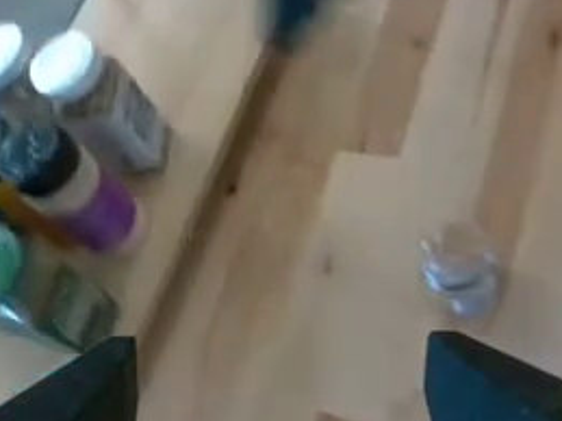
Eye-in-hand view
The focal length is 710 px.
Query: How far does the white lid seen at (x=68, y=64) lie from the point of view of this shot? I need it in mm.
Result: 423 mm from the camera.
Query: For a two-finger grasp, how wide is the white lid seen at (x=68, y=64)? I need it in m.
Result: My estimate is 0.043 m.
